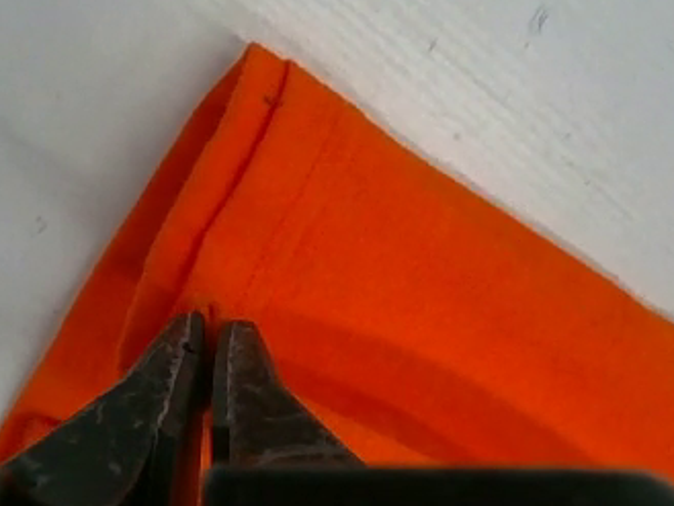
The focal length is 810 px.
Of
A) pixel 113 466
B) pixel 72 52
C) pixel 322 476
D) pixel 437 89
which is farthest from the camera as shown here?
pixel 437 89

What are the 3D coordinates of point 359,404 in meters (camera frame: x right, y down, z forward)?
(0.005, 0.038, 0.202)

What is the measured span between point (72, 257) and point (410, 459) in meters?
0.099

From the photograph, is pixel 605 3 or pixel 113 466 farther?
pixel 605 3

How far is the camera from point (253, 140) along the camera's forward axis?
176 mm

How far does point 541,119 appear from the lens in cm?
20.0

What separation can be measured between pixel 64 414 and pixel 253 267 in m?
0.058

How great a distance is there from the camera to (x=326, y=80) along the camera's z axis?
184 mm

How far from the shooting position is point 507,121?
0.198 meters

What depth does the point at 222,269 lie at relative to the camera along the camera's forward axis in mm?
180

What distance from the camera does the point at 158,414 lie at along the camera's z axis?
3.75 inches

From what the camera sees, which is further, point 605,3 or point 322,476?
point 605,3

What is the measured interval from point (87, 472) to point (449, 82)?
0.139m

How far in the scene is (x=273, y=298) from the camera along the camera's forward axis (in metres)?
0.188

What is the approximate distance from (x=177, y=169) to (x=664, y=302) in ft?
0.442

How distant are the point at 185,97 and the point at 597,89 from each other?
0.099 meters

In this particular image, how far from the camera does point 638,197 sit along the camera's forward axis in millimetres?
213

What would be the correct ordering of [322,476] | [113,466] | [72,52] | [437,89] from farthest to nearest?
[437,89]
[72,52]
[113,466]
[322,476]

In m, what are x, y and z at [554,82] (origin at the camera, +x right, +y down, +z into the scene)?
(0.051, -0.040, 0.197)

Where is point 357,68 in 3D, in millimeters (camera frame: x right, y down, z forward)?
(4, -42, 185)

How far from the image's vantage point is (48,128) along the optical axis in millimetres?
173

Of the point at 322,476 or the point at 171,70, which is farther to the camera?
the point at 171,70

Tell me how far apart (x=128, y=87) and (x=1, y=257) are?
50 mm
